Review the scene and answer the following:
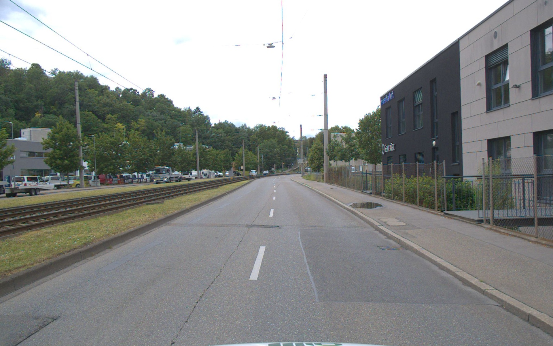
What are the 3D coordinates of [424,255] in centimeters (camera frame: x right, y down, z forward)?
(266, 150, 865)

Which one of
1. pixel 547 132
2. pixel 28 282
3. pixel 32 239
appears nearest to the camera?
pixel 28 282

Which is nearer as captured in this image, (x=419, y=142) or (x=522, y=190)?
(x=522, y=190)

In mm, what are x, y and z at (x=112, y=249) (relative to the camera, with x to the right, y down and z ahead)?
(-3289, 1485, 9093)

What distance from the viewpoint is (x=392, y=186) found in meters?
21.3

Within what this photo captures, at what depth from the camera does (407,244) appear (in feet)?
32.9

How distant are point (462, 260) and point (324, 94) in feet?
163

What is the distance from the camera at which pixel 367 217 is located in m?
14.9

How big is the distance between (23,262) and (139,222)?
5721mm

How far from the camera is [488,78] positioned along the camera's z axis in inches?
785

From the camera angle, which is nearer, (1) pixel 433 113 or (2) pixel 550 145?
(2) pixel 550 145

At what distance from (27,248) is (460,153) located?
19722 mm

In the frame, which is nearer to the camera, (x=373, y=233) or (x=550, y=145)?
(x=373, y=233)

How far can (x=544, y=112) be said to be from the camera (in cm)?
1567

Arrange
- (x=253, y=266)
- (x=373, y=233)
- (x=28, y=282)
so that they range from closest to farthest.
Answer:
(x=28, y=282) < (x=253, y=266) < (x=373, y=233)

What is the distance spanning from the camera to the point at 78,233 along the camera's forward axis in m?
10.9

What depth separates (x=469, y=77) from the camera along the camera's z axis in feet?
71.3

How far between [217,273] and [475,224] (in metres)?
7.66

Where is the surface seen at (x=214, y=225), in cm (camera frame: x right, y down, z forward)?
(-191, 149, 1324)

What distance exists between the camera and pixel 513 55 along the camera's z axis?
1756 centimetres

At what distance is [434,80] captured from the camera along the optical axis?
1069 inches

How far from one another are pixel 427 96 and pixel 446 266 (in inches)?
871

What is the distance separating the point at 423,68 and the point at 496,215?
62.0ft
